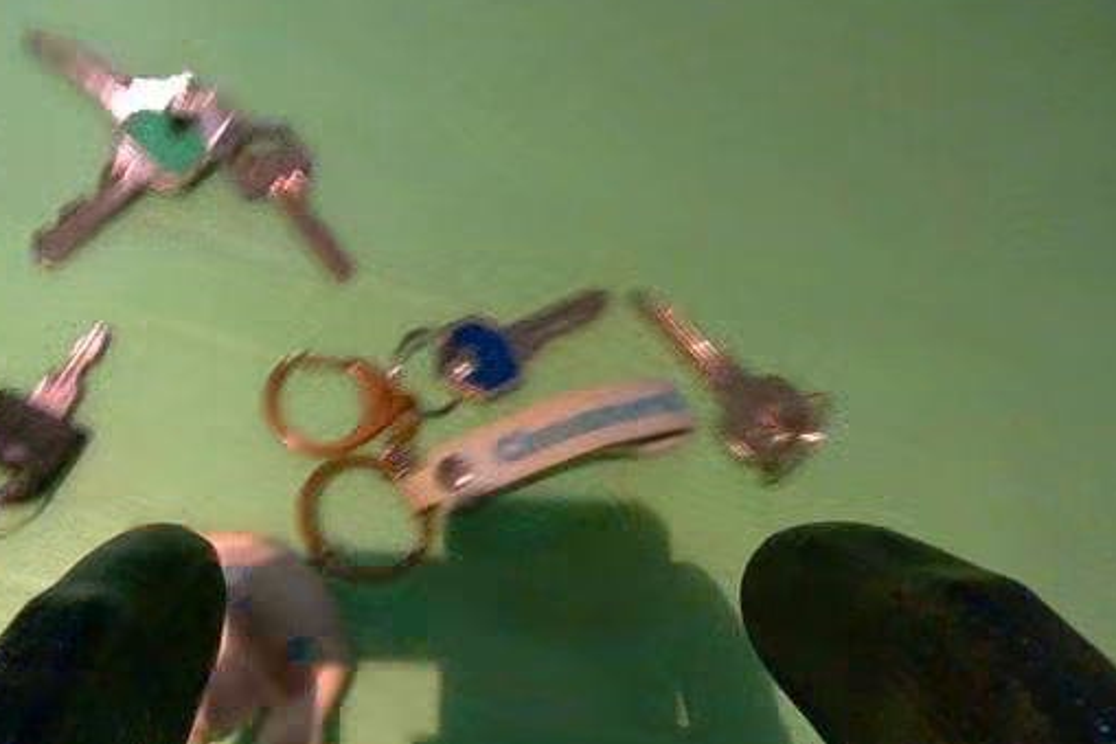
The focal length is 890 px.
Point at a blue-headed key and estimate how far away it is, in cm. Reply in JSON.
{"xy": [483, 354], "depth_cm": 18.4}
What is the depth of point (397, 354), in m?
0.184
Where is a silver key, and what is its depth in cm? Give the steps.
Position in the image: (275, 156)
Opposite edges: (243, 134), (354, 264)
Size in the image = sqrt((354 - 243)^2 + (264 - 134)^2) = 171 px
Physical size: about 3.9 cm
Depth = focal length * physical size / size in the image = 890 * 3.9 / 171 = 20.3 cm
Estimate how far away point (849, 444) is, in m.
0.195
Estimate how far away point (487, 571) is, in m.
0.174
